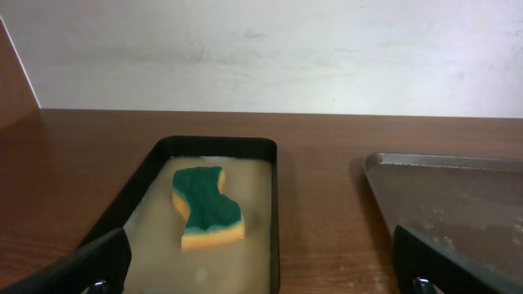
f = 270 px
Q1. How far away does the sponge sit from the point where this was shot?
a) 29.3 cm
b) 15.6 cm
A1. a

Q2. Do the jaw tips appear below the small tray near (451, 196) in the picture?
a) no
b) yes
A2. b

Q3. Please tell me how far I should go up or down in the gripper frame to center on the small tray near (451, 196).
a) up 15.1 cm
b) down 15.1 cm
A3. b

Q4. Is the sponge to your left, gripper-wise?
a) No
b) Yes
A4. b

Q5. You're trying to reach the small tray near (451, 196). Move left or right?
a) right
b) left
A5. a

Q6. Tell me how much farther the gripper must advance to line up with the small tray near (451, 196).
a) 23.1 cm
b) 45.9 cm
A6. a

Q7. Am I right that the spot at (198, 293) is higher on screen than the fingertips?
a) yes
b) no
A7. b

